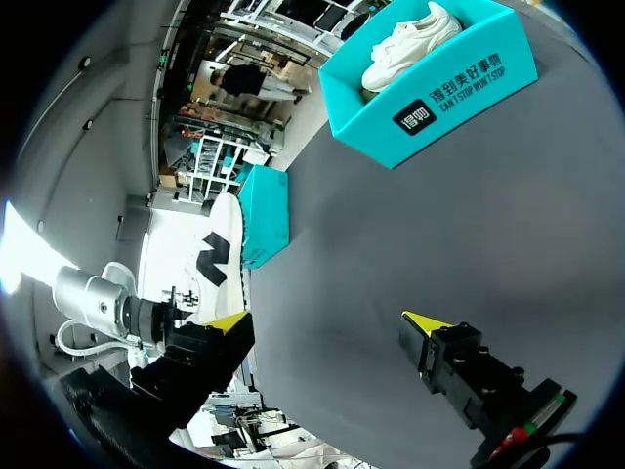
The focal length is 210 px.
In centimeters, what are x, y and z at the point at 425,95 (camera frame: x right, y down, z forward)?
(13.2, -19.8, 20.4)

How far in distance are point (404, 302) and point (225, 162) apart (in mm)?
4015

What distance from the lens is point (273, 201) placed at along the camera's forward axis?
2.289ft

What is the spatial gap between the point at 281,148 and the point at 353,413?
354.4 cm

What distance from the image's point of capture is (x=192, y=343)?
0.203 ft

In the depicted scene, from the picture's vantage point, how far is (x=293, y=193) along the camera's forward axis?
0.705 metres

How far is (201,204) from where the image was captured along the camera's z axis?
4317 millimetres

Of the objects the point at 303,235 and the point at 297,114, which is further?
the point at 297,114

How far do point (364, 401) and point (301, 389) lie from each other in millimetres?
282

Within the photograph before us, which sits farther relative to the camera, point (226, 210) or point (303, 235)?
point (303, 235)

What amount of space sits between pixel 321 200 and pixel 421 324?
49.4 centimetres

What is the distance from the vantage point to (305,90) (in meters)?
2.869

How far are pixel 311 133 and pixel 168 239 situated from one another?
386.6cm

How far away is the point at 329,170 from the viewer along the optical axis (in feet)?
1.760

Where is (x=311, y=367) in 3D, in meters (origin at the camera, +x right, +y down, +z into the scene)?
(-0.047, 0.354, 0.493)

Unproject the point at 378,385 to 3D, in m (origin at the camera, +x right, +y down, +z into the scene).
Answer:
(0.096, 0.276, 0.313)

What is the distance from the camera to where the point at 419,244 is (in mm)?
304

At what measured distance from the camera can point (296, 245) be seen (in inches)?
24.98

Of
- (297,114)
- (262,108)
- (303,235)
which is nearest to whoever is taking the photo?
(303,235)

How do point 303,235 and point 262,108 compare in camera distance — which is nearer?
point 303,235

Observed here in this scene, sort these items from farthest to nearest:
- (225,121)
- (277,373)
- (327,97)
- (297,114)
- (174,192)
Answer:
(174,192) > (297,114) > (225,121) > (277,373) > (327,97)

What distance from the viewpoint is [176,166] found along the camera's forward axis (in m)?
2.947

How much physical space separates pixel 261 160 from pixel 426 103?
373.5 centimetres
